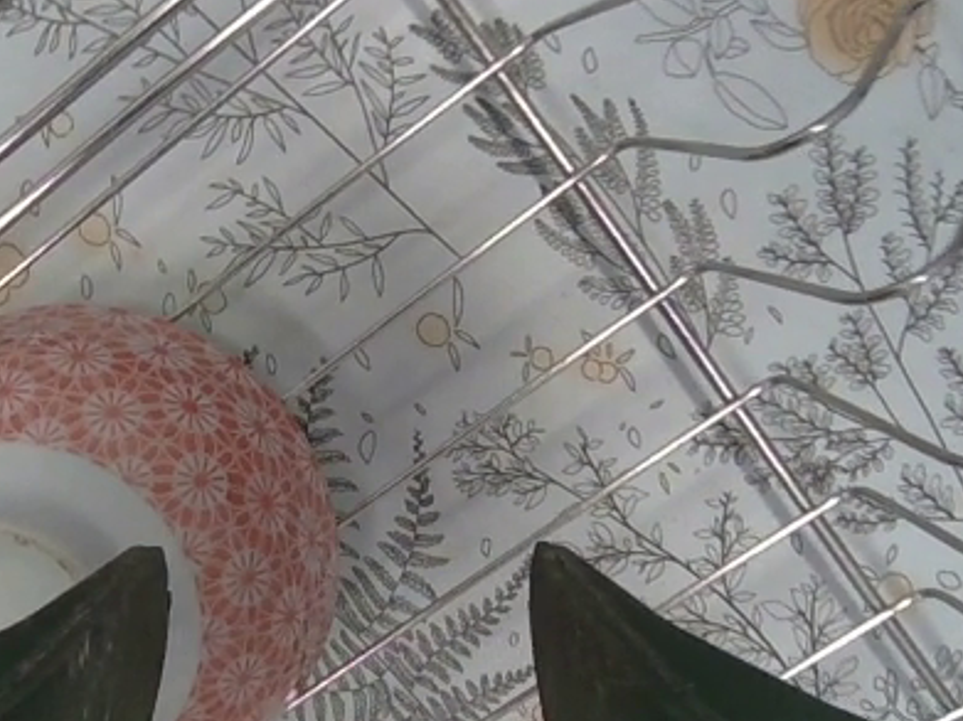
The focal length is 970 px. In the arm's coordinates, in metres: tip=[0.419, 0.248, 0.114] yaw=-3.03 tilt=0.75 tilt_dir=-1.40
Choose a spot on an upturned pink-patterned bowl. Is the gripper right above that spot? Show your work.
Upturned pink-patterned bowl: pixel (57, 542)
Where the gripper would land: (371, 471)
Offset right in the image ≈ -0.052 m
Offset up in the image ≈ -0.001 m
Image right, in the arm's axes = (cos(yaw), sin(yaw)) = (cos(-3.03), sin(-3.03)) = (-0.994, -0.111)
Image up, in the arm's axes = (-sin(yaw), cos(yaw)) = (0.111, -0.994)
Move = offset right * image right + offset up * image up = -0.052 * (-0.994, -0.111) + (-0.001) * (0.111, -0.994) = (0.052, 0.007) m
Goal = tip + move = (0.419, 0.248) + (0.052, 0.007) = (0.471, 0.255) m
Distance to move = sqrt(0.052^2 + 0.007^2) = 0.052 m
Lined up (within 0.02 m)? 0.052 >= 0.02, so no
